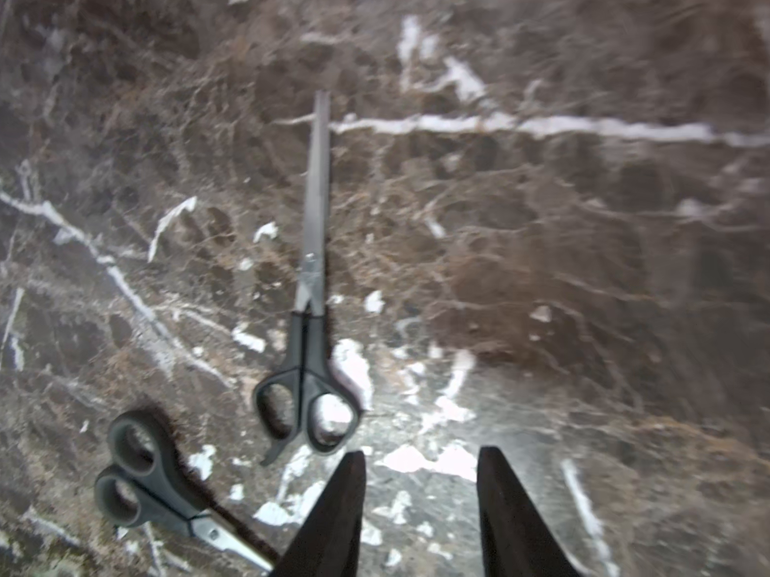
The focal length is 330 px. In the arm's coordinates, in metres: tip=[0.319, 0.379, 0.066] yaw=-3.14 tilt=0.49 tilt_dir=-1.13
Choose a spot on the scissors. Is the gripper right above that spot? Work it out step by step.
Scissors: at (144, 471)
Spot straight below the gripper: (441, 403)
Offset right in the picture ≈ -0.154 m
Offset up in the picture ≈ -0.045 m
Picture right, in the arm's axes = (cos(yaw), sin(yaw)) = (cos(-3.14), sin(-3.14)) = (-1.000, -0.002)
Picture up, in the arm's axes = (-sin(yaw), cos(yaw)) = (0.002, -1.000)
Move = offset right × picture right + offset up × picture up = -0.154 × (-1.000, -0.002) + (-0.045) × (0.002, -1.000) = (0.154, 0.045) m
New position = tip + move = (0.319, 0.379) + (0.154, 0.045) = (0.473, 0.424) m
Distance to move = √(0.154² + 0.045²) = 0.160 m
Lined up (within 0.02 m)? 0.160 ≥ 0.02, so no
